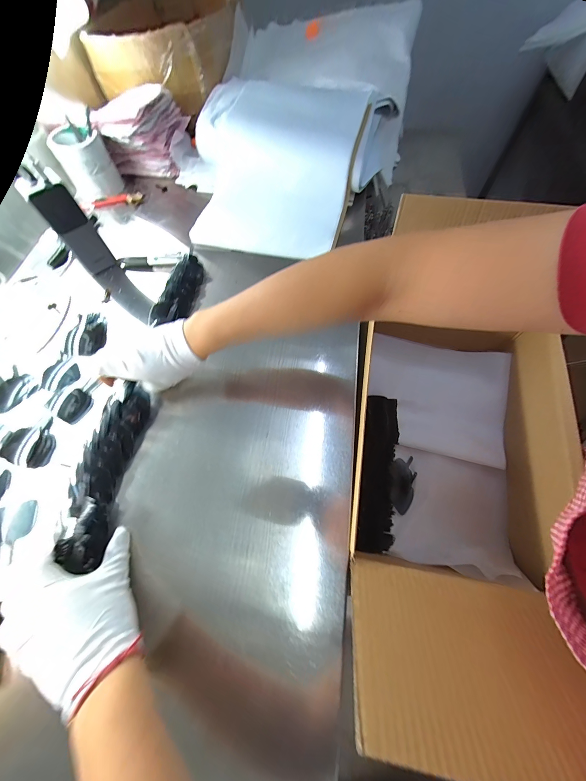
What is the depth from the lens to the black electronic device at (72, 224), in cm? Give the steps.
Edges: (41, 188), (108, 270)
Physical size across the view: about 16.5 cm
Size in the image = sqrt((108 - 41)^2 + (270 - 188)^2) = 106 px
Focal length: about 280 px
Depth = focal length * physical size / size in the image = 280 * 16.5 / 106 = 43.6 cm
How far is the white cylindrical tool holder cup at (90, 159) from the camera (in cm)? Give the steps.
Edges: (64, 125), (101, 198)
Physical size across the view: about 16.2 cm
Size in the image = sqrt((101 - 64)^2 + (198 - 125)^2) = 82 px
Depth = focal length * physical size / size in the image = 280 * 16.2 / 82 = 55.3 cm
